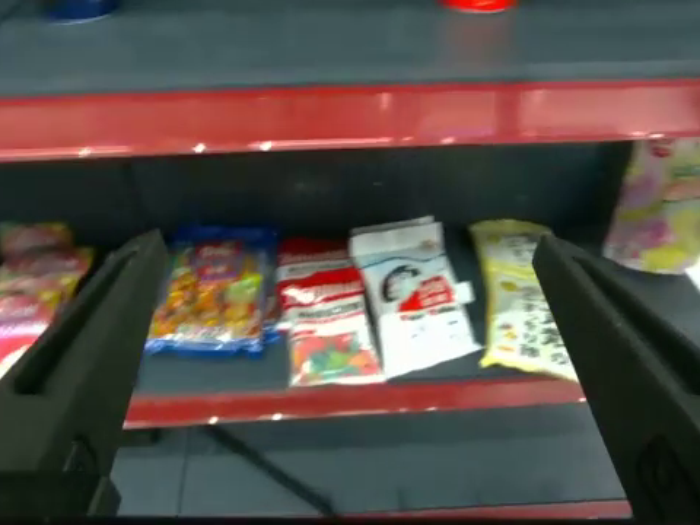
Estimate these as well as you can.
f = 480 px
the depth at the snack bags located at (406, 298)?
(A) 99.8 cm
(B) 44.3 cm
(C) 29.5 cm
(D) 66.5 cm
(D) 66.5 cm
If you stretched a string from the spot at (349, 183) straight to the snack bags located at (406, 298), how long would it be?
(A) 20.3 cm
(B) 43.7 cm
(A) 20.3 cm
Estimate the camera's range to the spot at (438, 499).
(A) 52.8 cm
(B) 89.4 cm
(B) 89.4 cm
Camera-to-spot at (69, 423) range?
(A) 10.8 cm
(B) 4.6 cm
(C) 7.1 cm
(C) 7.1 cm
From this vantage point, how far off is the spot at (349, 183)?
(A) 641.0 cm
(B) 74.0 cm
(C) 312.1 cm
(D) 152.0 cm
(B) 74.0 cm
